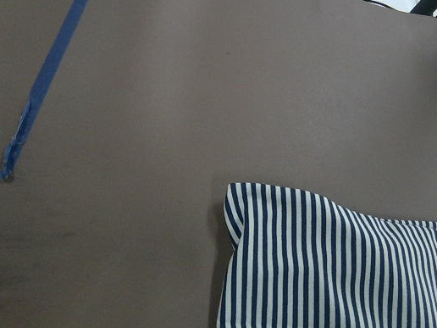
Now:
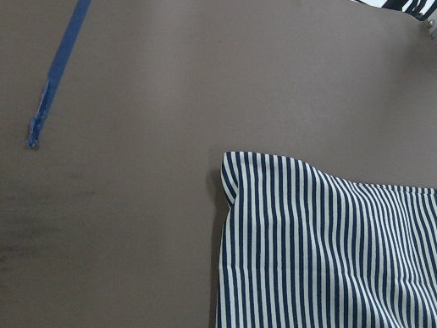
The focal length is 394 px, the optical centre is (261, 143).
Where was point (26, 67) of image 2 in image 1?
[5, 85]
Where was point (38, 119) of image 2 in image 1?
[14, 146]
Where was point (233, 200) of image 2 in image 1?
[237, 241]
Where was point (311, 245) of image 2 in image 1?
[328, 298]
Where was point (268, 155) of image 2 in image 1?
[279, 187]
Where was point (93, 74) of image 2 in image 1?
[81, 92]
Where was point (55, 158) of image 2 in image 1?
[31, 193]
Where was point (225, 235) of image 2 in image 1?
[226, 285]
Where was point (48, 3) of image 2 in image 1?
[36, 12]
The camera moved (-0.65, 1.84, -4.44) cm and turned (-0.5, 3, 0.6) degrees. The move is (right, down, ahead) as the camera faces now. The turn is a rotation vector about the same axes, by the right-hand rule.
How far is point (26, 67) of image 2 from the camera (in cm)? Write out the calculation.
Match in image 1: (5, 85)
Lens distortion: small
Corrected for the turn = (5, 85) rotated by (0.5, -3, -0.6) degrees = (-26, 82)
Disparity in x = -26 − 26 = -52 px
Pixels from centre = -26 − 261 = -287 px
Depth = (focal length × move right − pixels from centre × move ahead) / disparity = (394 × (-0.65) − (-287) × (-4.44)) / (-52) = (-256.1 − 1274.28) / (-52) = -1530.38 / (-52) = 29.4 cm
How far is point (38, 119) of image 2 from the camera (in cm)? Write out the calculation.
Match in image 1: (14, 146)
Lens distortion: small
Corrected for the turn = (14, 146) rotated by (0.5, -3, -0.6) degrees = (-16, 145)
Disparity in x = -16 − 38 = -54 px
Pixels from centre = -16 − 261 = -277 px
Depth = (focal length × move right − pixels from centre × move ahead) / disparity = (394 × (-0.65) − (-277) × (-4.44)) / (-54) = (-256.1 − 1229.88) / (-54) = -1485.98 / (-54) = 27.5 cm
